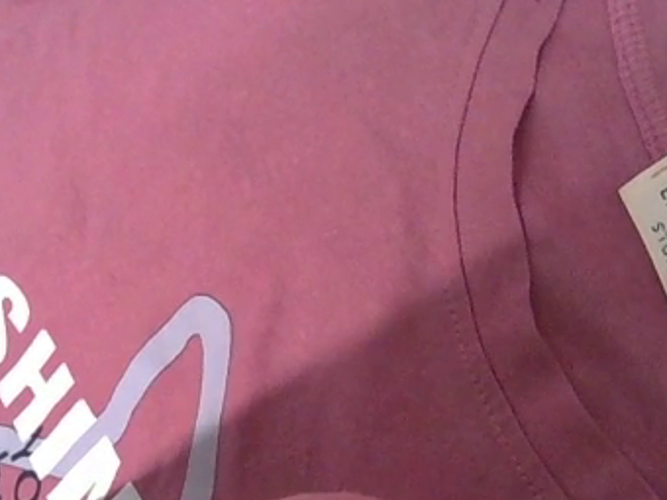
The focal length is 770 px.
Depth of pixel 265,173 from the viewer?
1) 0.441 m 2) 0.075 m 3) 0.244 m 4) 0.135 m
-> 3)
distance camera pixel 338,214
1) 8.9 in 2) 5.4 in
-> 1)
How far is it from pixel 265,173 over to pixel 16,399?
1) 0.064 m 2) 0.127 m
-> 2)
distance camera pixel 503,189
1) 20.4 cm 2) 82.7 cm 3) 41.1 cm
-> 1)
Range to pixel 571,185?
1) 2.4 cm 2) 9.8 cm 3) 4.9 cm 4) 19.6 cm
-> 4)
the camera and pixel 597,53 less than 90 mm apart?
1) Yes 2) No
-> 2)
